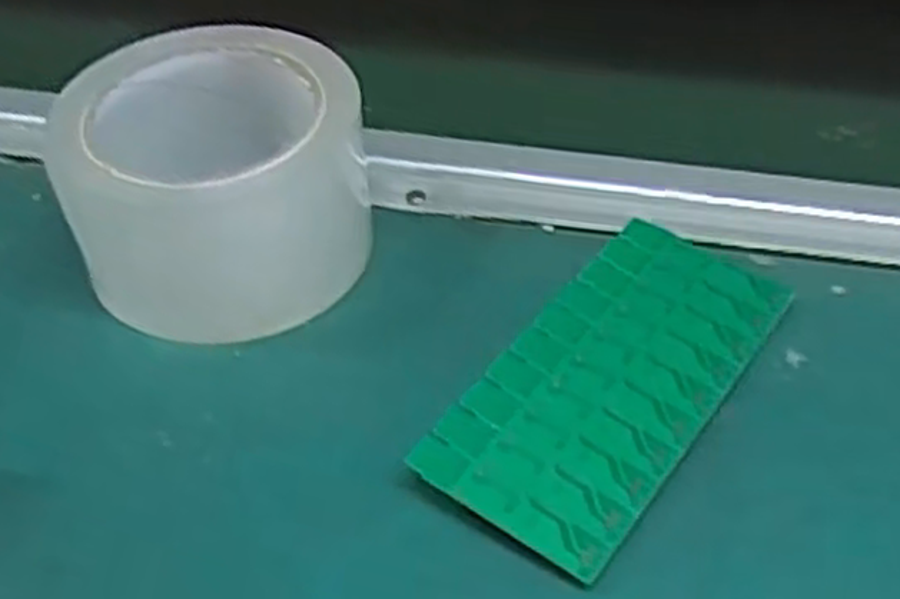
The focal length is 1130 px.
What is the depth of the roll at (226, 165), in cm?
39.8
